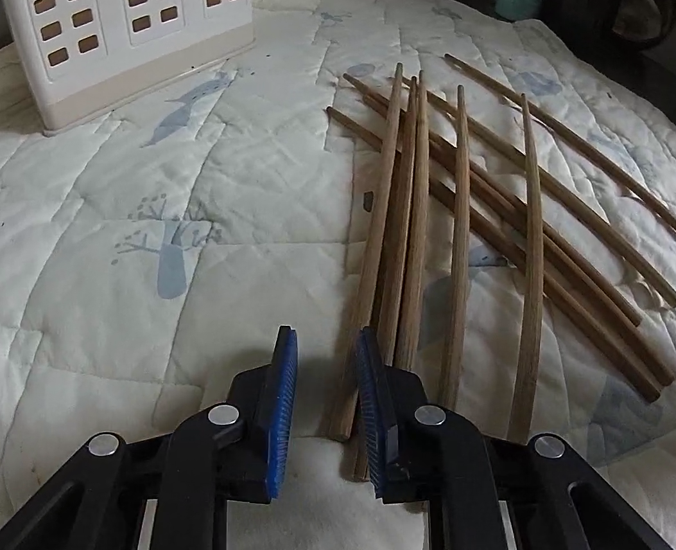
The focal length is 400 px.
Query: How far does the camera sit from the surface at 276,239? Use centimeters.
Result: Approximately 16.5 cm
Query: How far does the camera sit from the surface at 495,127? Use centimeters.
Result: Approximately 23.1 cm
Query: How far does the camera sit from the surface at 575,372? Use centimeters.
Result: Approximately 13.6 cm
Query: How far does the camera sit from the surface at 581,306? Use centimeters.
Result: Approximately 15.2 cm
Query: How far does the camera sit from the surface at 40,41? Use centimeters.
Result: Approximately 15.8 cm
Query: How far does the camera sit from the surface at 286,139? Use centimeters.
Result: Approximately 20.8 cm
